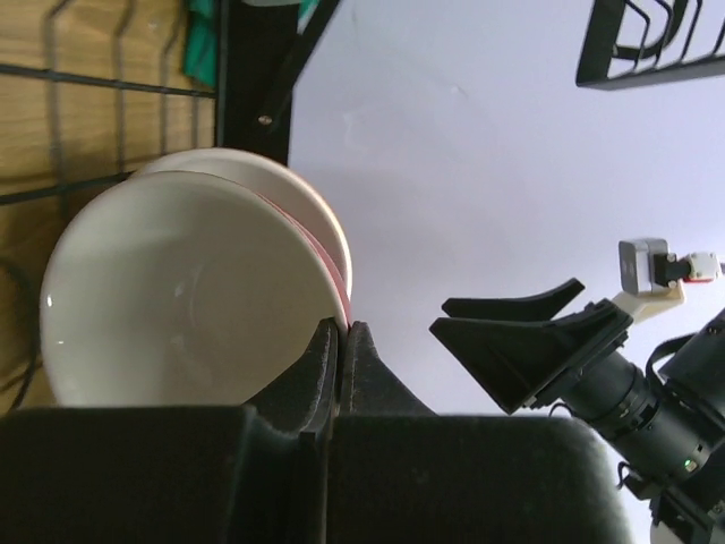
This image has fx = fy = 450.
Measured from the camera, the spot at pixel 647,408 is 0.32 m away.
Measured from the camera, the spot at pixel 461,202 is 0.53 m away.
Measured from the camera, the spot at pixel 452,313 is 0.41 m away.
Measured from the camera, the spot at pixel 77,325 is 0.15 m away.
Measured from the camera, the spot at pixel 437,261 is 0.56 m away.
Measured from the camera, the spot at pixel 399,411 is 0.08 m away.
